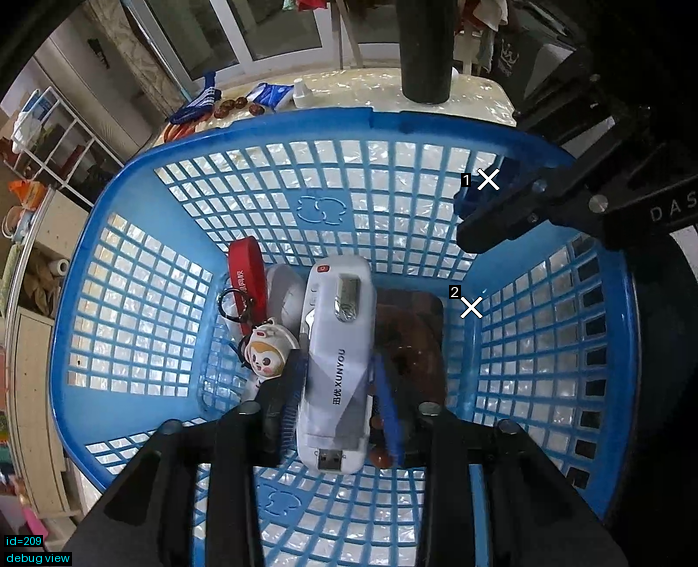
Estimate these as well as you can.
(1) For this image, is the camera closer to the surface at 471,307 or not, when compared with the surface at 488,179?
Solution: Nope
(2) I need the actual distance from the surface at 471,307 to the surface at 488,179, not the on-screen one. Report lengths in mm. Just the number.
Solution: 111
